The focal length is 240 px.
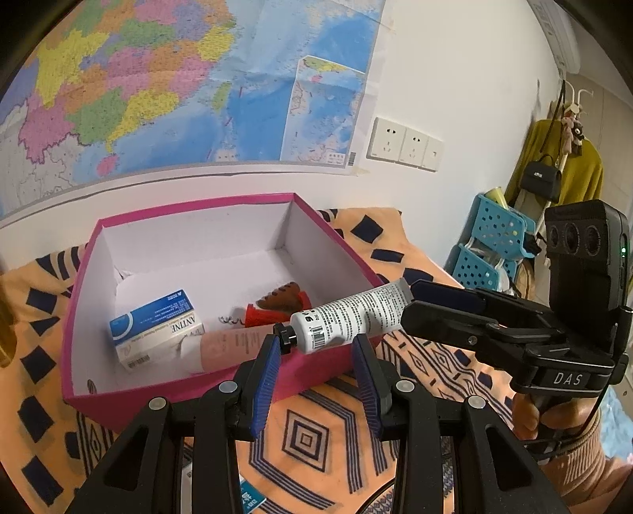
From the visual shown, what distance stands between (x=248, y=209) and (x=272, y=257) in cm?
9.1

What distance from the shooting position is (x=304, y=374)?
199 millimetres

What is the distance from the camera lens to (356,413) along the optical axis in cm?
22.3

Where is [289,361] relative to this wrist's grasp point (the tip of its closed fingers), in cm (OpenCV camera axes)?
(-2.0, 2.5, 3.5)

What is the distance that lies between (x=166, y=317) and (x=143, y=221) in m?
0.13

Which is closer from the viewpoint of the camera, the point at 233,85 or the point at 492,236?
the point at 233,85

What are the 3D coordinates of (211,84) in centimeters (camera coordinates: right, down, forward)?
(-14.0, -25.8, 22.6)

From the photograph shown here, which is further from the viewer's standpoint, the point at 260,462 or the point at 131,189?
the point at 131,189

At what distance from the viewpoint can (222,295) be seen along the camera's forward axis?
0.30m

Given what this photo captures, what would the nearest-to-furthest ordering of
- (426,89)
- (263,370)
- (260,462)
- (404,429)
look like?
(404,429) < (263,370) < (260,462) < (426,89)

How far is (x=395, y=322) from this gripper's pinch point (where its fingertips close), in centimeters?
4.6

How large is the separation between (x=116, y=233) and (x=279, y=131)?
0.907 feet

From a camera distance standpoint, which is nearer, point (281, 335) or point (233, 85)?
point (281, 335)

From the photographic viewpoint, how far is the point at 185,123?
245 millimetres

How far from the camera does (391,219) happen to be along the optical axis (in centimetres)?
51.3

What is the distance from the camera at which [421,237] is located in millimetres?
683

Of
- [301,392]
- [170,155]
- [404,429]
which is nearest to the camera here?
[404,429]

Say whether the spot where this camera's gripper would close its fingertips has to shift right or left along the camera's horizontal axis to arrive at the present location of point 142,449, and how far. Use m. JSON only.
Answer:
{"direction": "left", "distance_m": 0.051}

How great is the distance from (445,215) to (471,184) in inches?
6.25

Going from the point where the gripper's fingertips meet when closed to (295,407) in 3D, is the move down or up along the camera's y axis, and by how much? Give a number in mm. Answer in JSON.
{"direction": "down", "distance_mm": 95}

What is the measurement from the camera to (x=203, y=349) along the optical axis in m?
0.21

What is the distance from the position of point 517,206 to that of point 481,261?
0.46 m

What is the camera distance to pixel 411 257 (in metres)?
0.48

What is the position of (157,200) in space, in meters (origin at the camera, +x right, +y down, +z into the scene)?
(-0.236, -0.114, 0.292)

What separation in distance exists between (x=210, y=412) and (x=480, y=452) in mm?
79

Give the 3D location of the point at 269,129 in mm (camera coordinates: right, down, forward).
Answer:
(-71, -222, 311)

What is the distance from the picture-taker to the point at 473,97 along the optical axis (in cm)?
42.1
